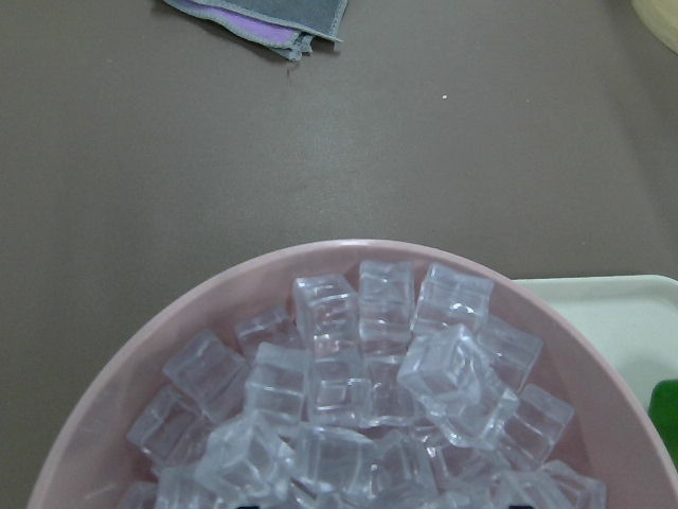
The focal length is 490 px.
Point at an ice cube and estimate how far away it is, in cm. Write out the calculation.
Pixel: (208, 370)
Opposite edges: (184, 347), (241, 402)
Apparent span = sqrt((241 - 184)^2 + (402 - 347)^2) = 79 px
Actual span: about 2.8 cm
Distance = focal length * actual span / apparent span = 490 * 2.8 / 79 = 17.4 cm
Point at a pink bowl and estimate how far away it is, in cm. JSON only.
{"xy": [612, 444], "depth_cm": 17.8}
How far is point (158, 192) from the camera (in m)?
0.289
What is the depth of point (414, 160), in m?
0.323
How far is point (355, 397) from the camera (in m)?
0.180
